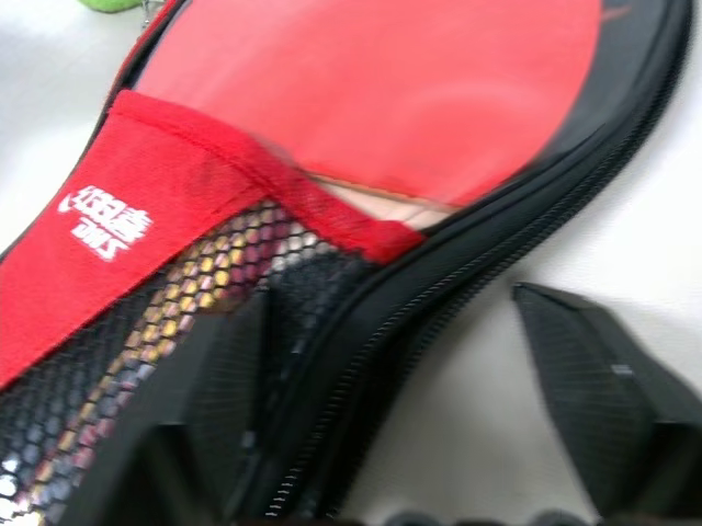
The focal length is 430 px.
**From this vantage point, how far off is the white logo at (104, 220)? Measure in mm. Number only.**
118

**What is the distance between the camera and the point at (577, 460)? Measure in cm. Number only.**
7.8

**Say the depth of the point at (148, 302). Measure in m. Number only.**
0.102

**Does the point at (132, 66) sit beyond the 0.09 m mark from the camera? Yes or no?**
Yes

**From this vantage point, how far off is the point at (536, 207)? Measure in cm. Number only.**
9.5

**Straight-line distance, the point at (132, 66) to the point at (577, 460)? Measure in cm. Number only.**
18.5

